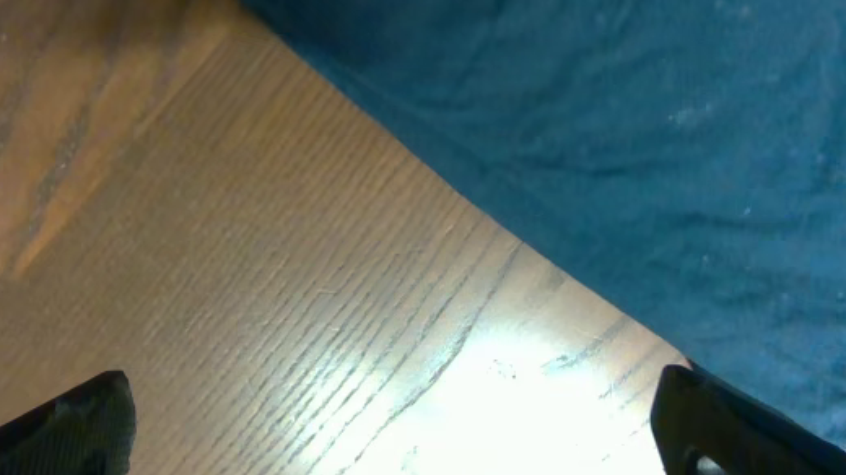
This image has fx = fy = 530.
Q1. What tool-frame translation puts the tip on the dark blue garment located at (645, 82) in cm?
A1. 10.1 centimetres right, 3.4 centimetres up, 14.3 centimetres forward

